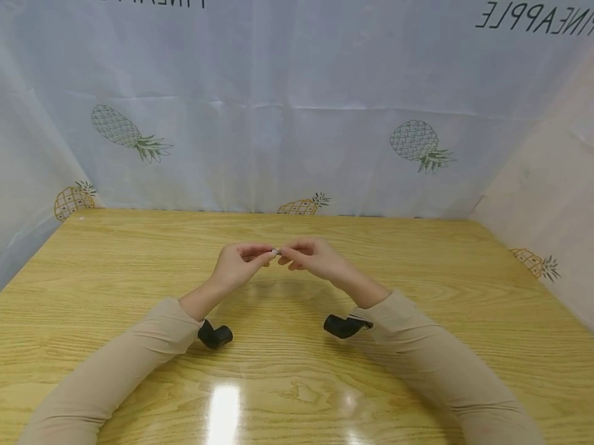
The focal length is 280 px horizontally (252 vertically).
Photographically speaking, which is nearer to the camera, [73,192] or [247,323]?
[247,323]

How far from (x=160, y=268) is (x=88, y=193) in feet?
0.922

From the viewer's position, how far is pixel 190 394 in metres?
0.363

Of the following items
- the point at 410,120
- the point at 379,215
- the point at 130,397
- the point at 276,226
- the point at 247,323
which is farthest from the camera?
the point at 379,215

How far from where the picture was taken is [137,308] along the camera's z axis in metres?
0.446

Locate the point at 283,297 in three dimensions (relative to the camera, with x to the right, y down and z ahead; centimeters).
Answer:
(-2.4, 14.9, 50.9)

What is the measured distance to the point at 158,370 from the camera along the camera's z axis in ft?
1.239

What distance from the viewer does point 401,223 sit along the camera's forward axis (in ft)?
2.431

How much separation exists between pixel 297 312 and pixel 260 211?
12.20 inches

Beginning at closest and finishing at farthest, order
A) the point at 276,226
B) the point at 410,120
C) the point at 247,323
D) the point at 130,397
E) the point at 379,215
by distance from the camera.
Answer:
the point at 130,397 → the point at 247,323 → the point at 410,120 → the point at 276,226 → the point at 379,215

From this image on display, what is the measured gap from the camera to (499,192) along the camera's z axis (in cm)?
69.9

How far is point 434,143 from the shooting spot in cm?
62.4

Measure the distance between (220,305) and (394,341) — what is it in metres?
0.270

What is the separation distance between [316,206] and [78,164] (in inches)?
21.24

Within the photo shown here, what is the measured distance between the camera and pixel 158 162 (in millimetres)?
570

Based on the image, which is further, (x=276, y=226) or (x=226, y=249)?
(x=276, y=226)

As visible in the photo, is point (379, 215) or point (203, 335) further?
point (379, 215)

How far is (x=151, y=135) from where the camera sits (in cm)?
52.7

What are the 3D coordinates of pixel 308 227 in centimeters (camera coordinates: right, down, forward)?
(2.7, 1.3, 69.2)

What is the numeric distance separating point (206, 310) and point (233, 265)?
78mm

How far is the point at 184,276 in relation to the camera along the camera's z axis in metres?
0.515

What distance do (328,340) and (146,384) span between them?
10.61 inches

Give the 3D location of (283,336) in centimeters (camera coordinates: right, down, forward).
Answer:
(-2.1, 20.0, 45.0)
